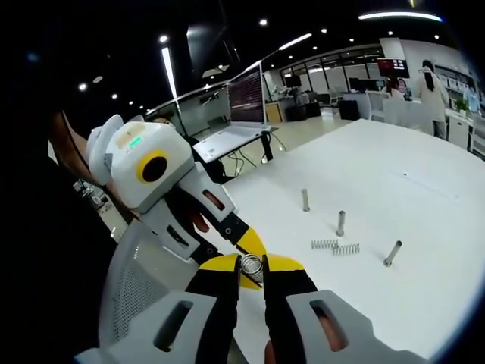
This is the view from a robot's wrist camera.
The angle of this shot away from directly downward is 63 deg.
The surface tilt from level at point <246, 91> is 78 deg.
